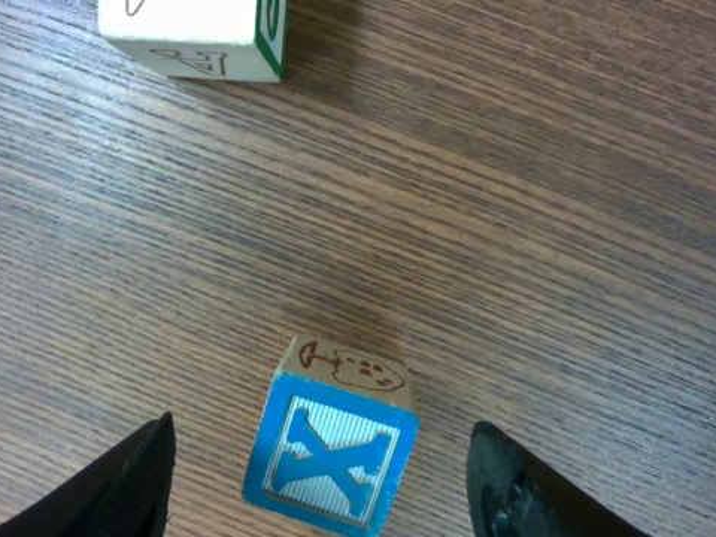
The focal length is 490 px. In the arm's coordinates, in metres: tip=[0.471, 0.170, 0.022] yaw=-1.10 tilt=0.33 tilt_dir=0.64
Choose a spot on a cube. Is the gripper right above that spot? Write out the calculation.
Cube: pixel (336, 433)
Going straight down, the gripper lands at: (319, 444)
Error right in the image ≈ 0.005 m
Error up in the image ≈ 0.007 m
Image right, in the arm's axes = (cos(yaw), sin(yaw)) = (cos(-1.10), sin(-1.10)) = (0.454, -0.891)
Image up, in the arm's axes = (-sin(yaw), cos(yaw)) = (0.891, 0.454)
Move = error right · image right + error up · image up = 0.005 · (0.454, -0.891) + 0.007 · (0.891, 0.454) = (0.009, -0.001) m
New position = tip + move = (0.471, 0.170) + (0.009, -0.001) = (0.480, 0.169) m
Distance to move = √(0.009² + (-0.001)²) = 0.009 m
Lined up (within 0.02 m)? 0.009 < 0.02, so yes
